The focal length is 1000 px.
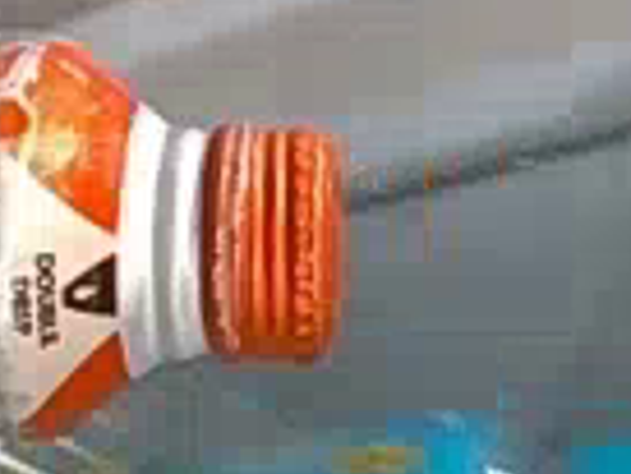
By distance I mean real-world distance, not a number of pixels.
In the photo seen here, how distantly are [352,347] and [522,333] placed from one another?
8.0 centimetres

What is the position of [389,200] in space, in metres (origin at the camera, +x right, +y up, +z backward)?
(0.028, 0.014, -0.379)

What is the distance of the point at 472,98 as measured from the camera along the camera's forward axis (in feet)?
1.057

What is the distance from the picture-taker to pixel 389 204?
382 mm

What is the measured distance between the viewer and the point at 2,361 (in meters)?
0.142

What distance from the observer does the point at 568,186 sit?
1.214 feet

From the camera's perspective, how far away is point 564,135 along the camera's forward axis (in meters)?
0.341

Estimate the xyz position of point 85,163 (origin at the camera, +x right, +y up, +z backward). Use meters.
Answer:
(-0.034, 0.011, -0.148)

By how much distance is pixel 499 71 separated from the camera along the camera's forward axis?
0.308 meters

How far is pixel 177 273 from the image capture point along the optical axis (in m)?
0.153

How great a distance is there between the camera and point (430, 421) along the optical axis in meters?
0.306

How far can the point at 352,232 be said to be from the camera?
400 mm

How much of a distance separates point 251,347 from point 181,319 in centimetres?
1.2

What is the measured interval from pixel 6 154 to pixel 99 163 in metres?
0.014

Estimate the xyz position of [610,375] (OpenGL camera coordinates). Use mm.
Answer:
(145, -68, -495)

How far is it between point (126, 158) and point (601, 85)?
0.666 ft
